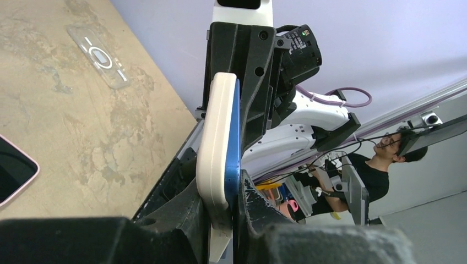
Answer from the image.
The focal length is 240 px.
Would moving the gripper 50 mm in its pointing direction leave it still before the pink-cased phone at (20, 189)?
Yes.
Left or right of the gripper: the pink-cased phone at (20, 189)? Reply in plain English.
Left, I think.
